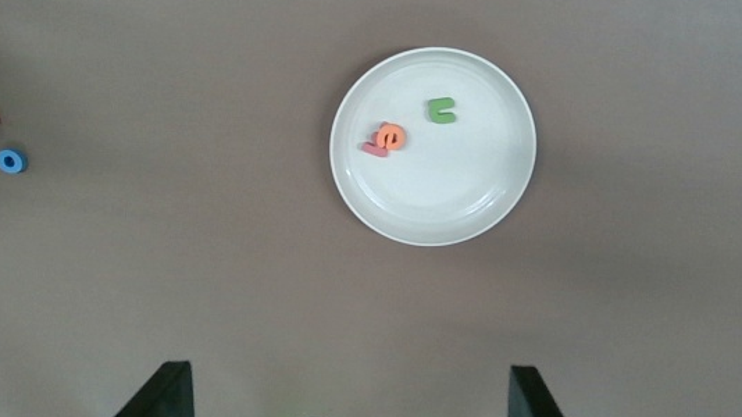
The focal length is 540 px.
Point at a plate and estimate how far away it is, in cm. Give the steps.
Location: (441, 189)
Edges: (330, 146), (535, 146)
Apparent size = 535 - 330 = 205 px
Real size: about 19.8 cm
Depth = focal length * real size / apparent size = 540 * 19.8 / 205 = 52.2 cm
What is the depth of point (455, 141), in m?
0.534
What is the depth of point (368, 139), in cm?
53.2
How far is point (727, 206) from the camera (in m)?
0.564
